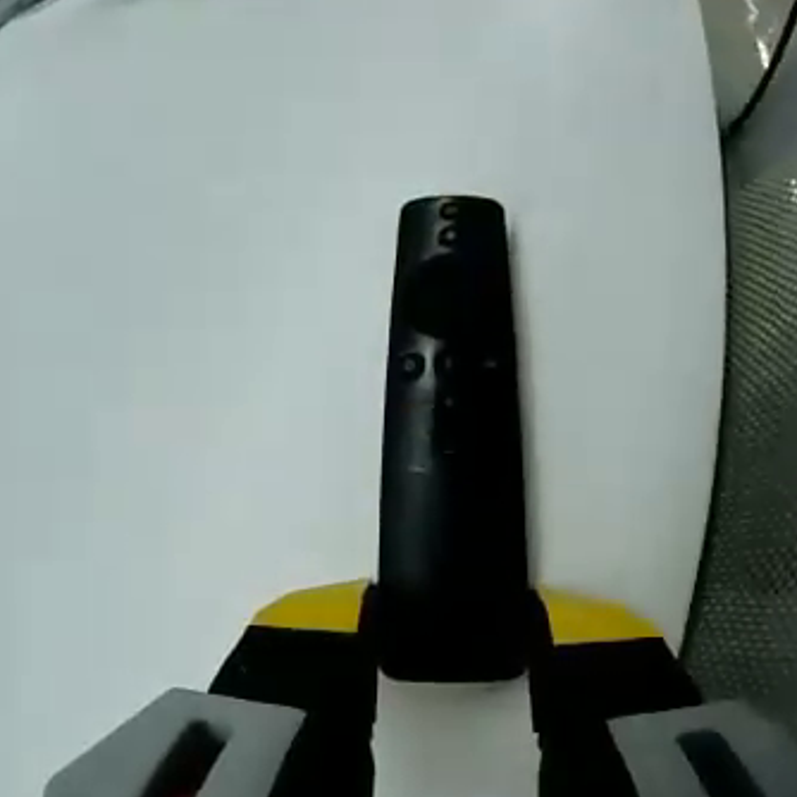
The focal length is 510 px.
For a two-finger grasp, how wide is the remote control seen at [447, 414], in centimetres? I'd put it at 3.5 cm.
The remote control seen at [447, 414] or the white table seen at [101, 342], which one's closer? The remote control is in front.
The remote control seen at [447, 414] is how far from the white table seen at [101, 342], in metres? It's about 0.144 m.
